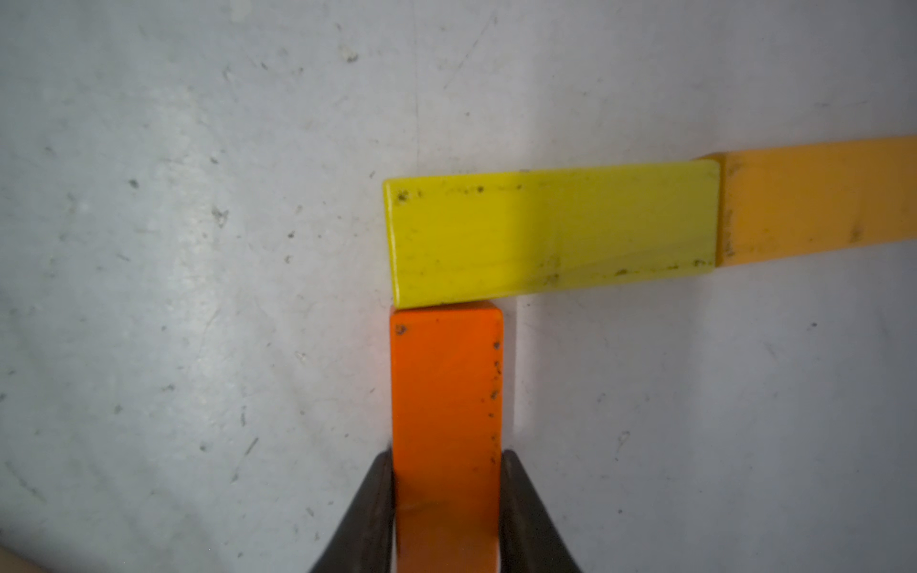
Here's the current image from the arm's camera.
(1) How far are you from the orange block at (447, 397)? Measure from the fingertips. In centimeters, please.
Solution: 2.9 cm.
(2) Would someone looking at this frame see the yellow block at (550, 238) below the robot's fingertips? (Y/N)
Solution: N.
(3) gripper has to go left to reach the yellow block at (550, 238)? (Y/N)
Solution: N.
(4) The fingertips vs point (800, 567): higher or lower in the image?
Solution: Higher.
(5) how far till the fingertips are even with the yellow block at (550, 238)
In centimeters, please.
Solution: 1.4 cm.
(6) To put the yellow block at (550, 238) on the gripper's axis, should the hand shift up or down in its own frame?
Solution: Up.
